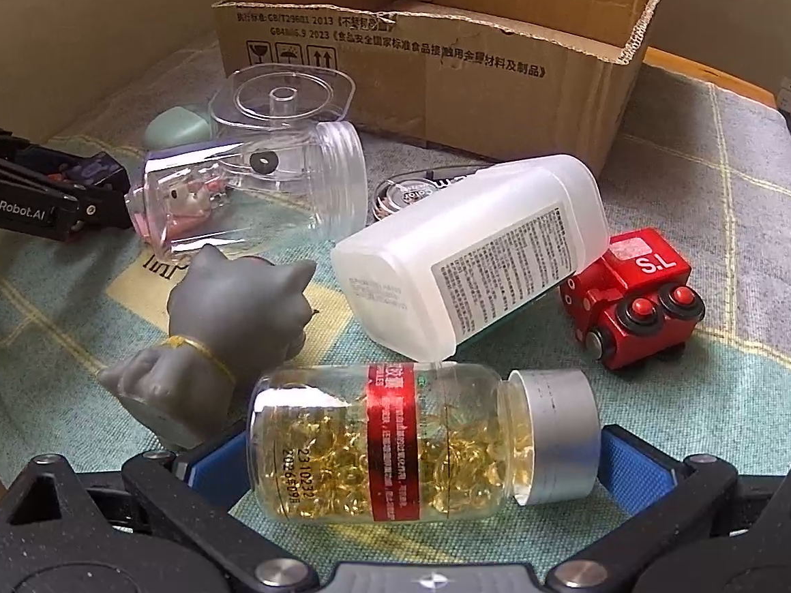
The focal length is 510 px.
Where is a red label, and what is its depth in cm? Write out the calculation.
Position in the image: (391, 383)
Edges: (389, 365), (395, 520)
Apparent size = √((395 - 389)² + (520 - 365)²) = 155 px
Real size ≈ 3.9 cm
Depth = focal length × real size / apparent size = 510 × 3.9 / 155 = 12.8 cm
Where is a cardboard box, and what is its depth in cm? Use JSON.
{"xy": [489, 57], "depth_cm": 22.7}
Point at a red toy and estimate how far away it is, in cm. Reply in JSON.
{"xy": [629, 306], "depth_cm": 17.3}
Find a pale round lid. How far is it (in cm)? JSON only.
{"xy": [561, 405], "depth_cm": 12.2}
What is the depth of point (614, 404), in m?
0.180
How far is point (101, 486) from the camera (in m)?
0.079
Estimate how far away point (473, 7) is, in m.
0.433
